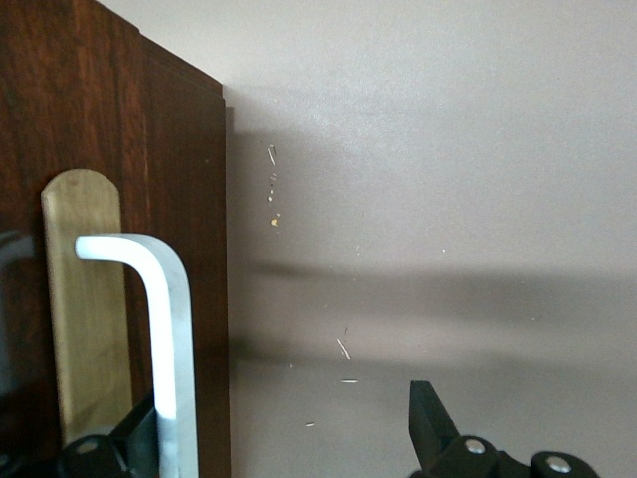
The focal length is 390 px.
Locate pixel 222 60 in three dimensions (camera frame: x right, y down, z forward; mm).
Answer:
(-68, -125, 263)

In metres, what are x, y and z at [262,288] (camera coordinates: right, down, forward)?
(-0.043, 0.032, 0.277)

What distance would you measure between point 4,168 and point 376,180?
0.623ft

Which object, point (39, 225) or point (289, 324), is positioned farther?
point (289, 324)

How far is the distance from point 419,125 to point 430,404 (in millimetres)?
172

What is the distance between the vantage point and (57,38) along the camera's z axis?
12.6cm

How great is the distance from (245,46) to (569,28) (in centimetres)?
19.6

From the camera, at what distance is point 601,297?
0.752ft

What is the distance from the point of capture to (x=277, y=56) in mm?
254

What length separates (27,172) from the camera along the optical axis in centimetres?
11.7

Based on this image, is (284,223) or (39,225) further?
(284,223)

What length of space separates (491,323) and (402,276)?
0.06 meters

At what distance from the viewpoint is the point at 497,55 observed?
0.23 metres

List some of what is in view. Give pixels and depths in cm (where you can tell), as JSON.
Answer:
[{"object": "white handle", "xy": [163, 329], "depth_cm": 12.0}, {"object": "drawer", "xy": [189, 259]}]

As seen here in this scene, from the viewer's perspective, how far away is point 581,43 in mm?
216

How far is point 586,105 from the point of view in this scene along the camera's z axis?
8.61 inches

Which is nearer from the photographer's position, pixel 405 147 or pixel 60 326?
pixel 60 326

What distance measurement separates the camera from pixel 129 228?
0.16m
